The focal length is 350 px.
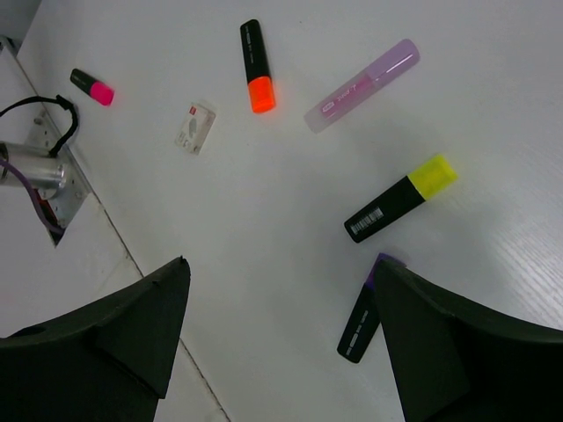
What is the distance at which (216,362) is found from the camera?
40.6 centimetres

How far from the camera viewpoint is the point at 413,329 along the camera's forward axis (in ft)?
0.344

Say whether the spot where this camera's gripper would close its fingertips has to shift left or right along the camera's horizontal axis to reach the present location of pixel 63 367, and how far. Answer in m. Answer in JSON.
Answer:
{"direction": "left", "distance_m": 0.039}

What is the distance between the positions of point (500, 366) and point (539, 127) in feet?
0.891

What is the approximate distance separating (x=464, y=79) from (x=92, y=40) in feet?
1.768

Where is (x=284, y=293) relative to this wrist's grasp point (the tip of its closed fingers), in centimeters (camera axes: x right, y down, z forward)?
(-0.1, 6.1, 21.7)

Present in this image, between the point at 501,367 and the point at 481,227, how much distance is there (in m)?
0.250

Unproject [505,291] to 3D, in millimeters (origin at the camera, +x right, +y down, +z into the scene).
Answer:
(173, 61, 273)

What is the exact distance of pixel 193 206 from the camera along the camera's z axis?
16.84 inches

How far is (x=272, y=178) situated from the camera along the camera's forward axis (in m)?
0.376

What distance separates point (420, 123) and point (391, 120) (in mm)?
26

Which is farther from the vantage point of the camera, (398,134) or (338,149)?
(338,149)

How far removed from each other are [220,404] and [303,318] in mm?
159

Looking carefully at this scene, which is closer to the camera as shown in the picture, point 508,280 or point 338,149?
point 508,280

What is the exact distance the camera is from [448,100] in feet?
0.968

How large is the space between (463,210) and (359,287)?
0.376 feet

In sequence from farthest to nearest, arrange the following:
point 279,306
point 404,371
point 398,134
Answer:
1. point 279,306
2. point 398,134
3. point 404,371

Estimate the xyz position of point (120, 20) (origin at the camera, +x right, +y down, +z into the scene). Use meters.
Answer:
(-0.245, -0.286, 0.502)

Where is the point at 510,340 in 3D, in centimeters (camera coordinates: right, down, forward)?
(4.0, 2.3, 6.2)

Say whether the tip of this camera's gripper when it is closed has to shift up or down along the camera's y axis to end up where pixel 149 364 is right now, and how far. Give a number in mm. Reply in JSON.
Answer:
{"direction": "down", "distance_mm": 24}

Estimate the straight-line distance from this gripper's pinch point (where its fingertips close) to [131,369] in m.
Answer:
0.072

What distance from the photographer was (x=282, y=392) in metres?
0.364

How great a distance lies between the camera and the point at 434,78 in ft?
0.987

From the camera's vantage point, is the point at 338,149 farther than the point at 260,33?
No

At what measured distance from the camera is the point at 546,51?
0.264 m

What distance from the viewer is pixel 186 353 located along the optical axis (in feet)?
1.396

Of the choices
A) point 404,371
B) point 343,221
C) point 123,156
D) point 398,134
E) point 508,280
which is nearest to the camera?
point 404,371
